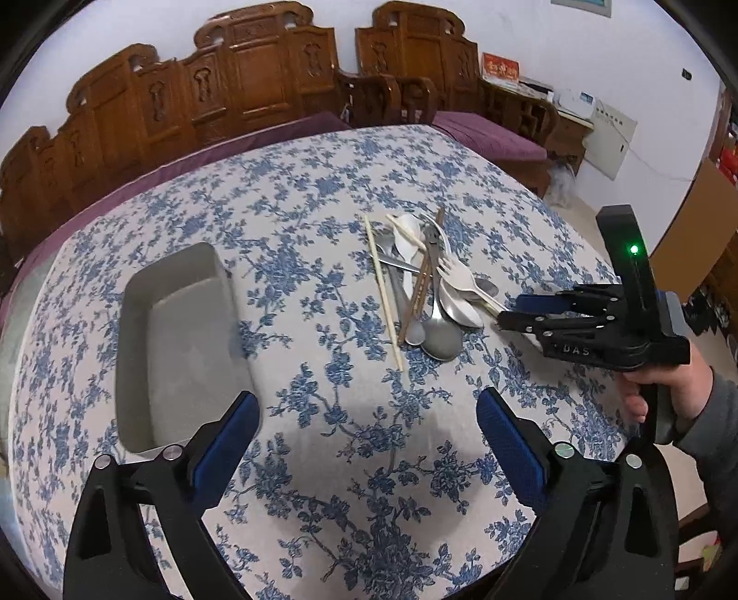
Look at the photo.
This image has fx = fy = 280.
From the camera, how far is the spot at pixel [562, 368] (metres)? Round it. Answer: Approx. 0.24 m.
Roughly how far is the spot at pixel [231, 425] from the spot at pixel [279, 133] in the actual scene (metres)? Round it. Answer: Approx. 1.16 m.
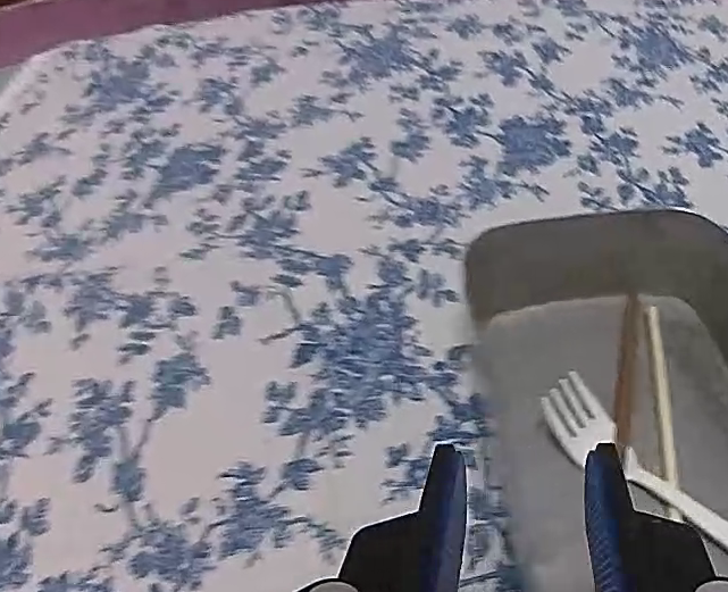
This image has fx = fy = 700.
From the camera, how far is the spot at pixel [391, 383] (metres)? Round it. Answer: Approx. 0.32 m.
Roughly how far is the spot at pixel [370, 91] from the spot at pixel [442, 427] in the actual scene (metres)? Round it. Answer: Approx. 0.30 m.
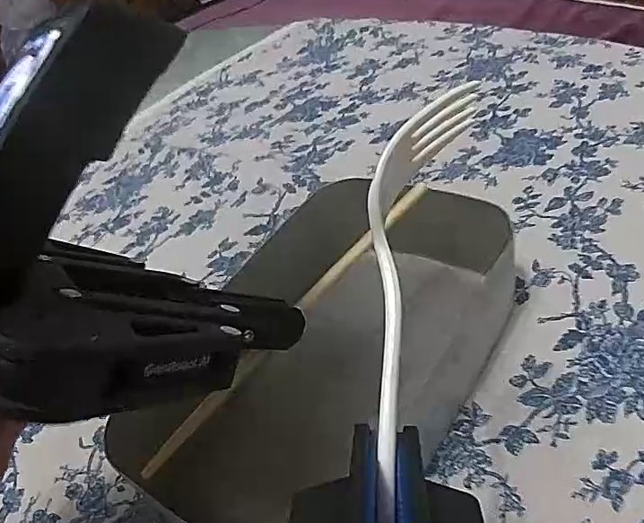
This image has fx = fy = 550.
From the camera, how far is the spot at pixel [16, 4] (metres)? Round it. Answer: Approx. 1.57 m.
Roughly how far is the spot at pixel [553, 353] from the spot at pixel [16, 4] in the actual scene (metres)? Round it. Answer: Approx. 2.02 m.
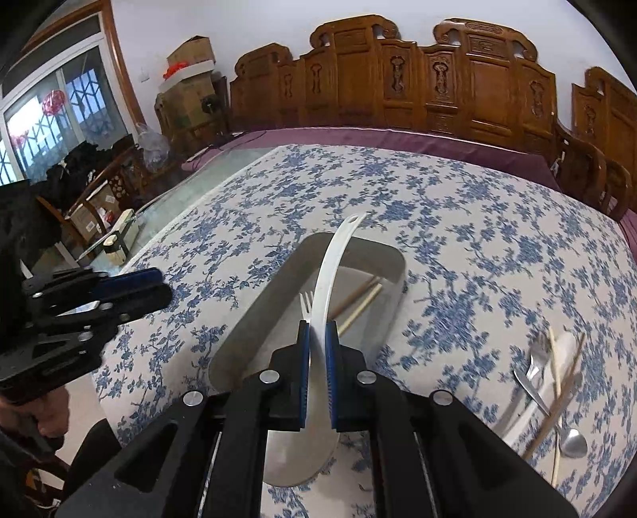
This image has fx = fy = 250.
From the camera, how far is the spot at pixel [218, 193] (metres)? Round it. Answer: Approx. 0.58 m.
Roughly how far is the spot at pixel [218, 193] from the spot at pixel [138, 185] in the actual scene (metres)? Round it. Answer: Approx. 1.00 m.
